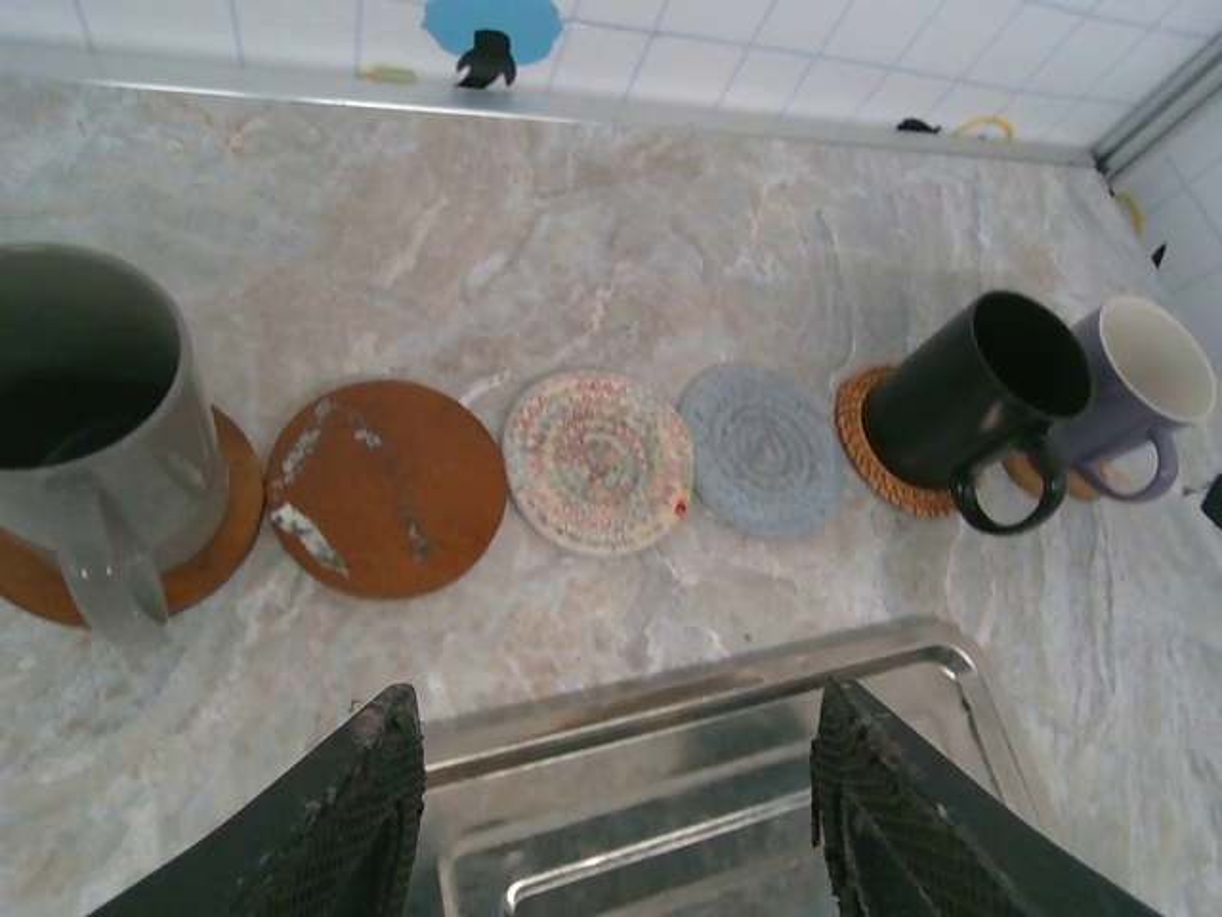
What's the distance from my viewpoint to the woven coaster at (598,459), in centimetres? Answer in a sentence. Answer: The camera is separated from the woven coaster at (598,459) by 39.6 cm.
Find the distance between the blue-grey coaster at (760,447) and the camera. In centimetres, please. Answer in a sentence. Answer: Looking through the camera, the blue-grey coaster at (760,447) is about 43.2 cm away.
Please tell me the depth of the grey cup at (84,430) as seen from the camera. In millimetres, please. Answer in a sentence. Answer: From the viewpoint of this photo, the grey cup at (84,430) is 308 mm away.
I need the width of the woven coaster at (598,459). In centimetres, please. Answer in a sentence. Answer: The real-world width of the woven coaster at (598,459) is close to 10.1 cm.
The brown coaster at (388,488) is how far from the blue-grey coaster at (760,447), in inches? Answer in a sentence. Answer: The estimated distance from the brown coaster at (388,488) to the blue-grey coaster at (760,447) is 8.2 in.
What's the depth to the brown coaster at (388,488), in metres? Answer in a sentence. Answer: The depth of the brown coaster at (388,488) is 0.350 m.
